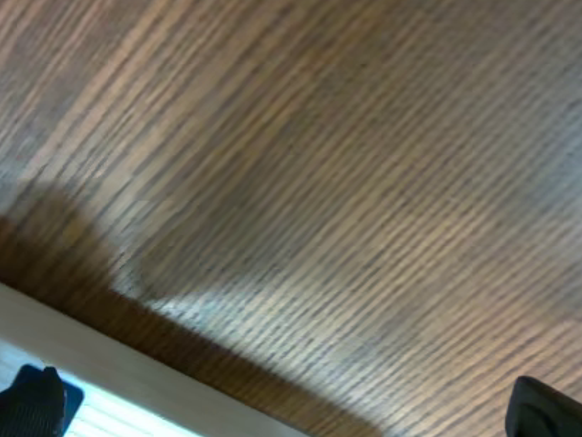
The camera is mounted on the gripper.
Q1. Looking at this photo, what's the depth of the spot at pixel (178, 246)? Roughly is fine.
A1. roughly 11 cm

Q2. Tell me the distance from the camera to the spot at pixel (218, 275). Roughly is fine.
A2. roughly 11 cm

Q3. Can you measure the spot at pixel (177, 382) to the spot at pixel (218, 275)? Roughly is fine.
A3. roughly 3 cm

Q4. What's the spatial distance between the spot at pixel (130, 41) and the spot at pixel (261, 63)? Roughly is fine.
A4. roughly 3 cm

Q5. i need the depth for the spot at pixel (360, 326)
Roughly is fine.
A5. roughly 12 cm

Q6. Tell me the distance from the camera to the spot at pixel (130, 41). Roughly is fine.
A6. roughly 10 cm

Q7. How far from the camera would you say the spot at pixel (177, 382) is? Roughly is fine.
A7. roughly 12 cm

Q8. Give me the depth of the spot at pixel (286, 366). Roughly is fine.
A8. roughly 12 cm

